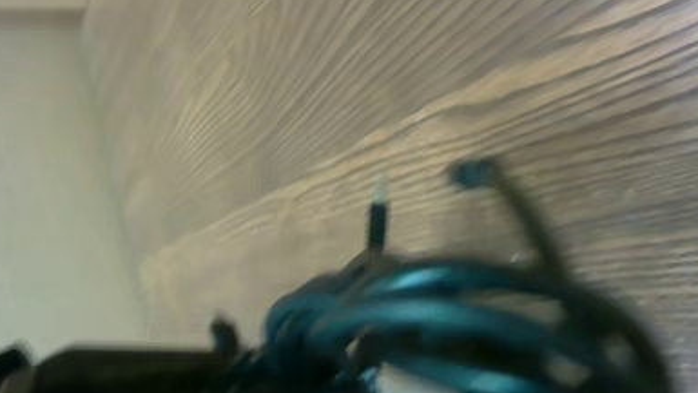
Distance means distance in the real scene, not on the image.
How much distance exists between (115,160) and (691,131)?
2.627 ft

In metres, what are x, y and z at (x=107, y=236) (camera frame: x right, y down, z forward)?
(-0.365, 0.060, 0.861)

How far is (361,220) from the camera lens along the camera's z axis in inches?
14.73

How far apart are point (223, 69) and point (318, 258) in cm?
18.9

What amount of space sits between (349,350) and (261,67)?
33.3 cm

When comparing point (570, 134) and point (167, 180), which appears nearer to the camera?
point (570, 134)

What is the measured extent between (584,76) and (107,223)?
30.69 inches

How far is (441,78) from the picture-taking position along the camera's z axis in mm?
300

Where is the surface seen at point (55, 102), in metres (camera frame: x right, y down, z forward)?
(-0.443, -0.142, 0.859)

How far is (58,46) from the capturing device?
88.4cm

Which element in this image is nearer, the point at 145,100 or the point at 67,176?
the point at 145,100

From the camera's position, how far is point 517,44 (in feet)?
0.856

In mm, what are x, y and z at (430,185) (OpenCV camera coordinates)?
(43, -5, 319)

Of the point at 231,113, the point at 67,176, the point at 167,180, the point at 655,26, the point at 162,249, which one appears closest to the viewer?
the point at 655,26

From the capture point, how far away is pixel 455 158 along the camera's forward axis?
0.301 meters

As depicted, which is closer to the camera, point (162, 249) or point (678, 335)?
point (678, 335)

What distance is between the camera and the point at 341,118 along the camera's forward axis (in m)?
0.373

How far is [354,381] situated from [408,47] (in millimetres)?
212

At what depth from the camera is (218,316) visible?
2.015 ft

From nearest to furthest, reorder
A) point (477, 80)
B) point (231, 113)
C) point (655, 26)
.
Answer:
point (655, 26) → point (477, 80) → point (231, 113)

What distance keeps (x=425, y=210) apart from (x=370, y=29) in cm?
10.6

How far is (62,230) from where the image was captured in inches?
32.48

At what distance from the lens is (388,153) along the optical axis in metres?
0.342
